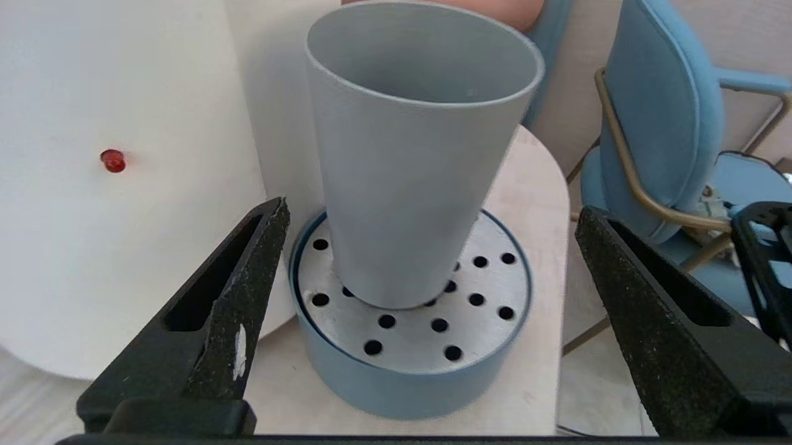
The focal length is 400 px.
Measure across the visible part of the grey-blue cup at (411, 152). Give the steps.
Actual span: about 6.5 cm
Edge pixels: (313, 107), (489, 188)
Apparent span = sqrt((489 - 313)^2 + (188 - 107)^2) = 194 px
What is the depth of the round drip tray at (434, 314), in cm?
18.6
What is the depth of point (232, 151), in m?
0.13
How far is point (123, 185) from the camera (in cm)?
11.8
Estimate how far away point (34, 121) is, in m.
0.10
